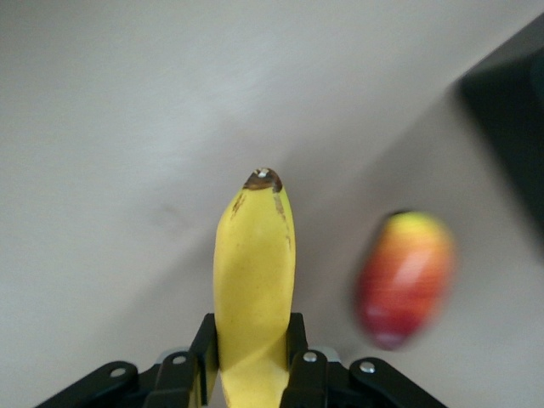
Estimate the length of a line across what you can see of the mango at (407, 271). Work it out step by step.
Actual size ≈ 13.0 cm
Edges: (374, 343), (433, 218)
Apparent size = √((433 − 374)² + (343 − 218)²) = 138 px
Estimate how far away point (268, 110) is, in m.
0.28
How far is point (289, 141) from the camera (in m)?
0.28
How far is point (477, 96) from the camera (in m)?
0.26
